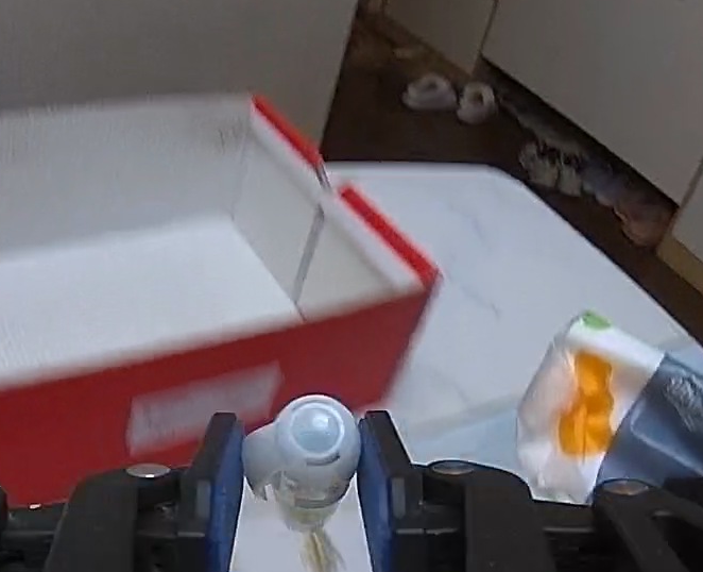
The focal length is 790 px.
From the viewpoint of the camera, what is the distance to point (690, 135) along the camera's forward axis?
2.221 m

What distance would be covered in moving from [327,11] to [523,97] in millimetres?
1560

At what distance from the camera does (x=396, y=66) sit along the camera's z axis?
2903mm

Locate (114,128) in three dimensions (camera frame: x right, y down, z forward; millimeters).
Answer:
(-157, -104, 502)

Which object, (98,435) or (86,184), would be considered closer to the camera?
(98,435)

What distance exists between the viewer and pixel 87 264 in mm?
532

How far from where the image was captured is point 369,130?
256.6 centimetres

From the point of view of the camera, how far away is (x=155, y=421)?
37.4 cm

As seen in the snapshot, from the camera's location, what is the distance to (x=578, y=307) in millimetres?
658

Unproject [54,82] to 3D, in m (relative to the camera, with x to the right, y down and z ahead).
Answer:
(-0.499, -0.342, 1.245)

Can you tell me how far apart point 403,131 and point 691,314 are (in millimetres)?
1116

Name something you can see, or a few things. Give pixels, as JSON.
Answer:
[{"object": "open red box", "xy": [138, 342]}]

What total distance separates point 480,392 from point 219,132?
0.260m

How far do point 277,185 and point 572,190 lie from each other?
215.5 cm

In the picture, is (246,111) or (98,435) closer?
(98,435)

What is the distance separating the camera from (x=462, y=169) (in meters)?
0.796

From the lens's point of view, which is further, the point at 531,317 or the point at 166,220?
the point at 531,317

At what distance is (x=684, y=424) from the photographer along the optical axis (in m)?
0.225
